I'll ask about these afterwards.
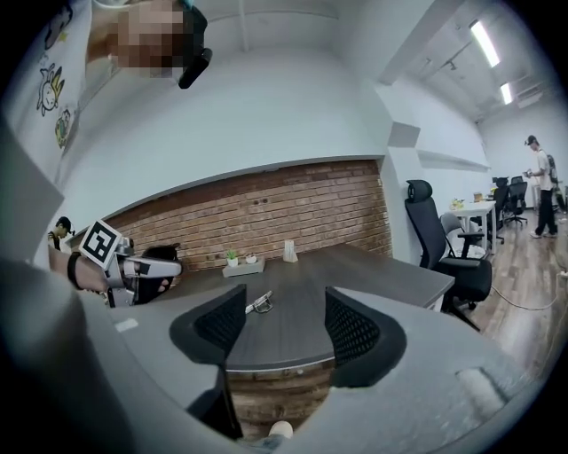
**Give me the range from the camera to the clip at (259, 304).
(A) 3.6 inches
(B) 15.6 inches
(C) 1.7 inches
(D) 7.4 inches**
(B)

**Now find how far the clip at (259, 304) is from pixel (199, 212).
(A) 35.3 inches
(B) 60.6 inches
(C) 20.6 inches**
(A)

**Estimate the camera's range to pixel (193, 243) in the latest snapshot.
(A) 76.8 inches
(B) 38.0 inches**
(B)

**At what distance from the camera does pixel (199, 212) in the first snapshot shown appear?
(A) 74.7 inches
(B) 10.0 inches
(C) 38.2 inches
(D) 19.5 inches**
(C)

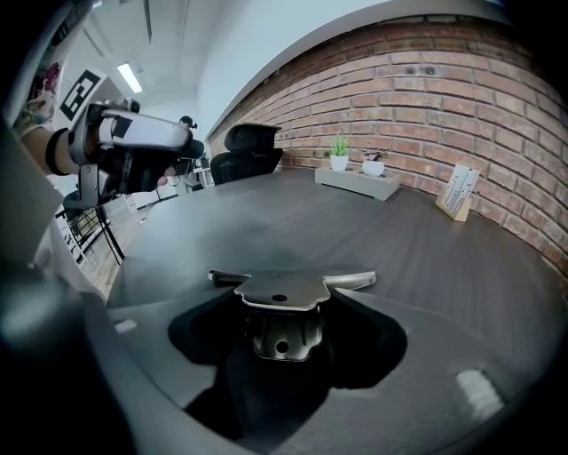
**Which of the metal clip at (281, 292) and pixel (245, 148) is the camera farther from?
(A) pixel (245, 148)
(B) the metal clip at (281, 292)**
(A)

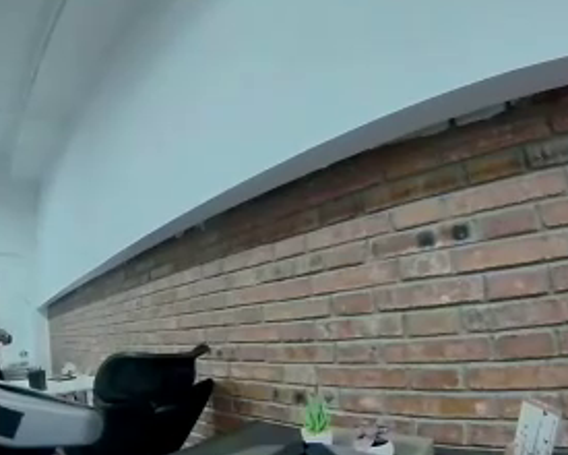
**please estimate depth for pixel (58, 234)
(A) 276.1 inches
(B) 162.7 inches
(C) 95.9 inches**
(C)

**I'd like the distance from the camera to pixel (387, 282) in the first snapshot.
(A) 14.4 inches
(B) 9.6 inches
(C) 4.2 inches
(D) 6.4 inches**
(A)

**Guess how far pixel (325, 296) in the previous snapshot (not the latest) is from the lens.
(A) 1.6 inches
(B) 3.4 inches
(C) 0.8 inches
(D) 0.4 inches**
(B)

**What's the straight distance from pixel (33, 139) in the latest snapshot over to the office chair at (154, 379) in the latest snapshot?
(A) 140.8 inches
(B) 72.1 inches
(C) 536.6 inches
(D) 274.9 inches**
(A)

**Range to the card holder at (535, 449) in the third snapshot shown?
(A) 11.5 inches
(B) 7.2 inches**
(A)

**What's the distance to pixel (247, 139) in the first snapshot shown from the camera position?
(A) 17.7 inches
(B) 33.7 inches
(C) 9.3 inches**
(B)

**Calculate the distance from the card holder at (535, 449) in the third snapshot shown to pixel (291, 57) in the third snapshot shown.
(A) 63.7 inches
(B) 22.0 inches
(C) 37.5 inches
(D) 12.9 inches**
(C)

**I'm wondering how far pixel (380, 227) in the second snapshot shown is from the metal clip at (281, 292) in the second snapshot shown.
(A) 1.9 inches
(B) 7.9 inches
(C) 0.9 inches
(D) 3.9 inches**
(B)

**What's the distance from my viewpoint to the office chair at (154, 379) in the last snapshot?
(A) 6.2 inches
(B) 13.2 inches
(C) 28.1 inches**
(C)

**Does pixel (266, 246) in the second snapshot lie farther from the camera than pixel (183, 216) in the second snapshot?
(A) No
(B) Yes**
(A)

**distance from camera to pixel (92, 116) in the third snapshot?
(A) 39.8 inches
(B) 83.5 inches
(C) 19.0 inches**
(B)

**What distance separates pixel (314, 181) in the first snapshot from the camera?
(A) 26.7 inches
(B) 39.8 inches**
(B)

